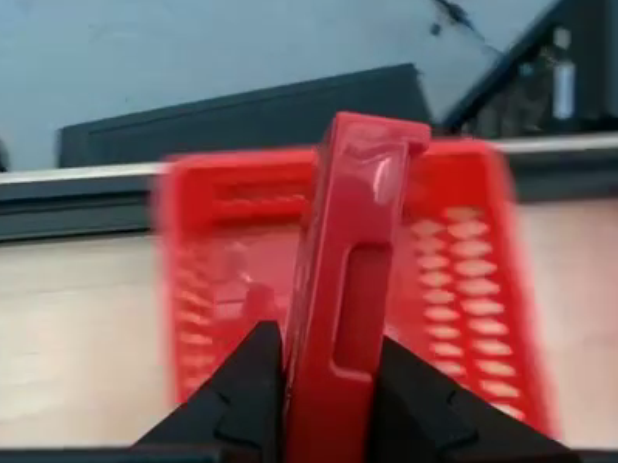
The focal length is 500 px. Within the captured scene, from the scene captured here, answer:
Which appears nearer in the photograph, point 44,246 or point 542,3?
point 44,246

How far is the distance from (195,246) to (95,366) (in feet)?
0.21

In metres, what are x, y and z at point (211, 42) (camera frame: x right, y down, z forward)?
(-0.220, -0.420, 1.121)

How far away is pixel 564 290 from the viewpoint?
231mm

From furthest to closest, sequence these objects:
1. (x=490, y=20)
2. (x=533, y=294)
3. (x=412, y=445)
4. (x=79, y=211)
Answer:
(x=490, y=20) → (x=533, y=294) → (x=79, y=211) → (x=412, y=445)

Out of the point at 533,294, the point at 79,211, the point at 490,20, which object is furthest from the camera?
the point at 490,20

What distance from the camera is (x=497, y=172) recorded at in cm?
17.2

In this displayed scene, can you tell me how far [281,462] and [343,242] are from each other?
37 mm

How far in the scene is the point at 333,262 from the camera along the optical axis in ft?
0.26

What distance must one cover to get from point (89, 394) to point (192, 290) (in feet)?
0.22

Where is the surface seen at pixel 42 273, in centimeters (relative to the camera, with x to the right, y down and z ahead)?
(-10.5, 1.6, 18.9)

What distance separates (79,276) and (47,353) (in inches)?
1.26

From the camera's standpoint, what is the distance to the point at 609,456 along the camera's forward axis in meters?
0.04

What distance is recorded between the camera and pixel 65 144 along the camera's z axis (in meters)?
0.55

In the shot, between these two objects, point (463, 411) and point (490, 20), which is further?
point (490, 20)

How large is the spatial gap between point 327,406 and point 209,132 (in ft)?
1.75

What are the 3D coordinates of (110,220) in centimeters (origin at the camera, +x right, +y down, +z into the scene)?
(-7.7, -0.4, 18.8)

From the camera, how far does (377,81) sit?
0.63 metres

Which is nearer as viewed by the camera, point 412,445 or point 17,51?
point 412,445

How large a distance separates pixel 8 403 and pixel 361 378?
0.522 feet

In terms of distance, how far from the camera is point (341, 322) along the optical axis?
80 millimetres

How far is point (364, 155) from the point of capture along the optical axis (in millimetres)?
81

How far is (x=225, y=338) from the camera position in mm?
191
